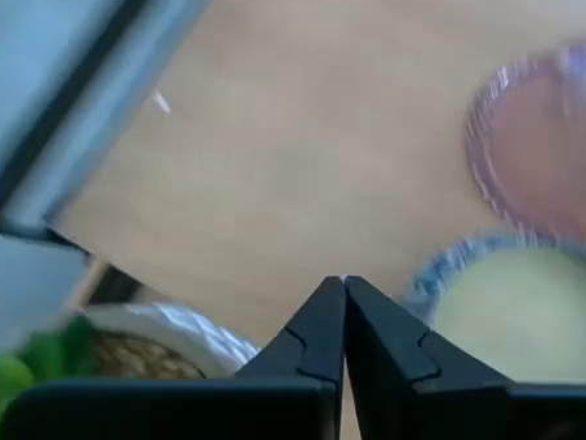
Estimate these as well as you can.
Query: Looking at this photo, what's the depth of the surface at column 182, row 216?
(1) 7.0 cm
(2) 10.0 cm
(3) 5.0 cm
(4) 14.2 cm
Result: 4
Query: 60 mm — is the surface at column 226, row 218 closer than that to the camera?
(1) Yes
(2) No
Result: 2
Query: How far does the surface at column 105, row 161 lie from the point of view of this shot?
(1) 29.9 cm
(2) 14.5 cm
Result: 2
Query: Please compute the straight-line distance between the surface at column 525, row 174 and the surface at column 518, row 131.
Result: 1.6 cm
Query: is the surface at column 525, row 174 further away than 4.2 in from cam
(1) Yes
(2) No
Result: 1
